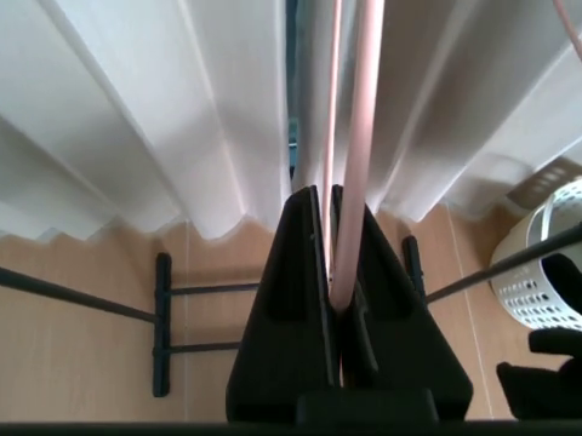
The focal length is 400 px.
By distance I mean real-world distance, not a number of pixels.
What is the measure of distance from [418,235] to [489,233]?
0.221 m

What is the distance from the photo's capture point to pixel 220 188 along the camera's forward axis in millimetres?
1005

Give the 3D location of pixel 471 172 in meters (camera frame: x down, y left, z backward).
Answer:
(-0.124, -0.488, -1.063)

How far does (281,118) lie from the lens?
0.647 metres

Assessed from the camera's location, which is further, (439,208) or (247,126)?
(439,208)

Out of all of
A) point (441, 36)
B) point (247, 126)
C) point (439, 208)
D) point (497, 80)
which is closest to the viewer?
point (441, 36)

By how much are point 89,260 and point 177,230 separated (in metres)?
0.285

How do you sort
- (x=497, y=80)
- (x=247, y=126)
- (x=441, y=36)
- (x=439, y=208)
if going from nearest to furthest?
(x=441, y=36) < (x=497, y=80) < (x=247, y=126) < (x=439, y=208)

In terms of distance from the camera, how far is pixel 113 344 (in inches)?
44.80

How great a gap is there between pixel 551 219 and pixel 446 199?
290 millimetres

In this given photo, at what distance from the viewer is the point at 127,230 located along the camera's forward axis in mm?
1266

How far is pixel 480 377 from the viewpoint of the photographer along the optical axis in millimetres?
1082

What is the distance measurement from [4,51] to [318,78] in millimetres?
421

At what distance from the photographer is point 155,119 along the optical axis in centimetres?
66.6

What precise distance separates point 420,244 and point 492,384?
0.436 meters

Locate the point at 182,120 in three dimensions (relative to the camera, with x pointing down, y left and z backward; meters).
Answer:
(-0.175, 0.194, -0.710)

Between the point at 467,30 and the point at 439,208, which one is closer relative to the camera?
the point at 467,30

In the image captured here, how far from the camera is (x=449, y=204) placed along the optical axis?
4.122 ft

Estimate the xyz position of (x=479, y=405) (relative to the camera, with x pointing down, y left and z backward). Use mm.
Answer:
(508, -512, -1058)

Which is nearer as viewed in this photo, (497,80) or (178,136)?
(497,80)

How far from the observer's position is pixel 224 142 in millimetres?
857

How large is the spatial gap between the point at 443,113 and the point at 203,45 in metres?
0.455

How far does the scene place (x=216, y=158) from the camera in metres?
0.884
